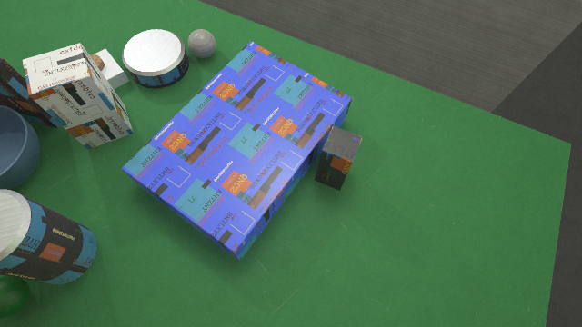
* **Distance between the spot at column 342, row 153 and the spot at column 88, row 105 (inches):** 11.2
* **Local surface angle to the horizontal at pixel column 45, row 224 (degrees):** 90
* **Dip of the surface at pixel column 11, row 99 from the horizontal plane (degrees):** 90
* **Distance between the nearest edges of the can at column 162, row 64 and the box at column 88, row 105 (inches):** 1.4
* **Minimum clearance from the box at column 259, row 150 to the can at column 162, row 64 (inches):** 2.6
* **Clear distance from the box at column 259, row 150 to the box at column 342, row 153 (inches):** 0.3
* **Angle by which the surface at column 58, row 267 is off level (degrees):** 90
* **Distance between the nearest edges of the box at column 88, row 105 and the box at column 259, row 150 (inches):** 2.3
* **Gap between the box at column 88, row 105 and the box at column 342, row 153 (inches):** 9.7
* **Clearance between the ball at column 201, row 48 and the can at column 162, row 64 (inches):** 0.2
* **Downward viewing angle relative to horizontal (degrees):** 65
